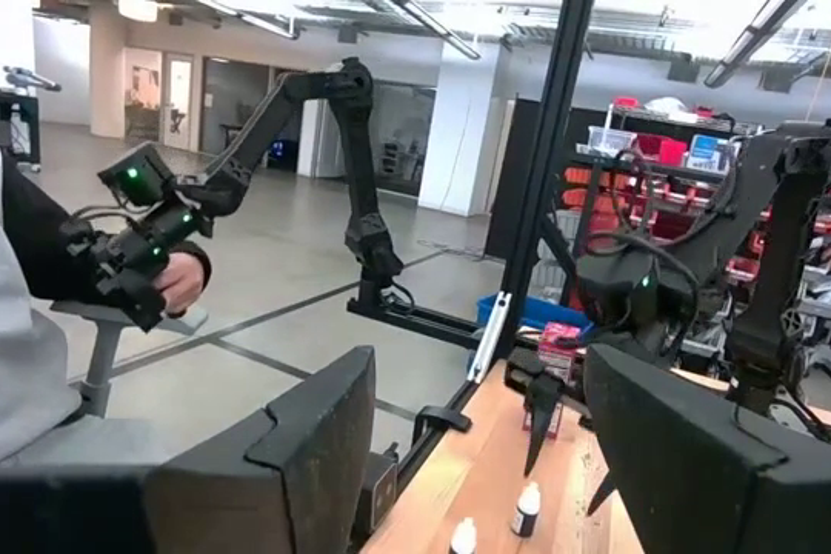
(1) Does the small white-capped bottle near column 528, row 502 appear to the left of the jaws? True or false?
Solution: false
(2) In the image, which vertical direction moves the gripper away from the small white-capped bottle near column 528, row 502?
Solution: up
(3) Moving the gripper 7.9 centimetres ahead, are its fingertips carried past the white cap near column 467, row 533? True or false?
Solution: false
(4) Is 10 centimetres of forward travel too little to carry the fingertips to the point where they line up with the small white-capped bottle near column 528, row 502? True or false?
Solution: true
